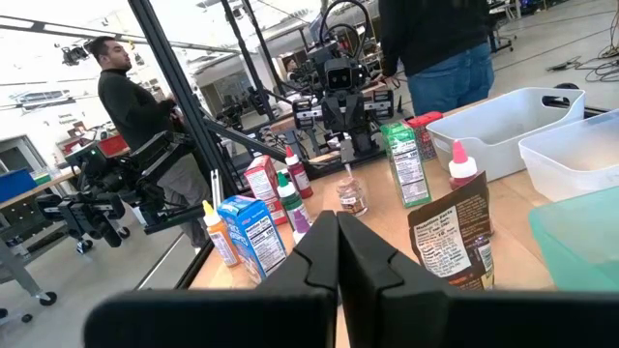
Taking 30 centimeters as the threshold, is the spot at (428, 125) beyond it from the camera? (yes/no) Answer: yes
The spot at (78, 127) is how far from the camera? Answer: 4.07 meters
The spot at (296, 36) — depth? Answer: 4.26 meters
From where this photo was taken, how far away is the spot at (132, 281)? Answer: 2.74 meters
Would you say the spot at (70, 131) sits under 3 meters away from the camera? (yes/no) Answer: no
